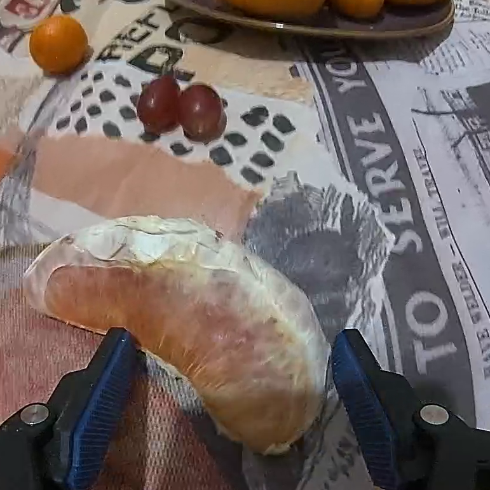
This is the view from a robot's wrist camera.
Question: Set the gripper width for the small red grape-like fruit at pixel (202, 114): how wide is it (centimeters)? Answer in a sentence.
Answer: From the image, the width of the small red grape-like fruit at pixel (202, 114) is estimated at 1.9 centimetres.

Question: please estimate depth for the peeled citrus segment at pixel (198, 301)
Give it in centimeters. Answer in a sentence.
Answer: The distance from the camera to the peeled citrus segment at pixel (198, 301) is 11.0 centimetres.

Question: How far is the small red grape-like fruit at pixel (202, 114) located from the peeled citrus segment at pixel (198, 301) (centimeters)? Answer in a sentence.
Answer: From the small red grape-like fruit at pixel (202, 114) to the peeled citrus segment at pixel (198, 301) it is 8.0 centimetres.

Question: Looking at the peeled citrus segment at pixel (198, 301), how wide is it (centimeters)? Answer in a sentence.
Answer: To fit around the peeled citrus segment at pixel (198, 301), the fingers should spread 4.1 centimetres.

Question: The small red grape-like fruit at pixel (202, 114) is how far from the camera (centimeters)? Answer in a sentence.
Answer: The small red grape-like fruit at pixel (202, 114) is at a depth of 15.2 centimetres.

